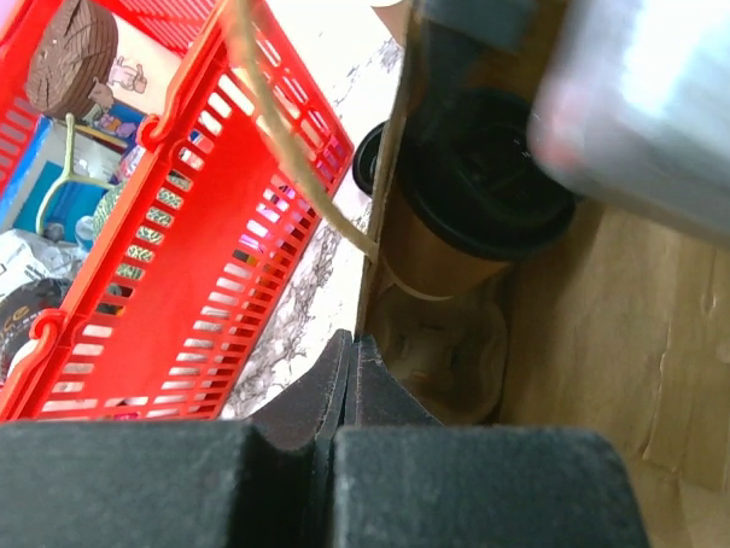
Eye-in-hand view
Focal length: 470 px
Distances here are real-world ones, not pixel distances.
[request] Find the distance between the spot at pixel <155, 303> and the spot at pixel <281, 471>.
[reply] Approx. 37.7 cm.
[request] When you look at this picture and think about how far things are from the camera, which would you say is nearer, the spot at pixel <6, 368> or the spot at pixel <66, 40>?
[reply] The spot at pixel <6, 368>.
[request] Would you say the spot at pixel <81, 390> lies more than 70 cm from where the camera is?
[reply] No.
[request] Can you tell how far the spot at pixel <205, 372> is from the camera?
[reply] Approx. 47.4 cm.
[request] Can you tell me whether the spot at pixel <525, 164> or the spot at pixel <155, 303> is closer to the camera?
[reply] The spot at pixel <525, 164>.
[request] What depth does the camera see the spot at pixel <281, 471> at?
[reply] Approx. 4.6 cm.
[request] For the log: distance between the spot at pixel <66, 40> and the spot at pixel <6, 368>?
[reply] Approx. 29.8 cm.
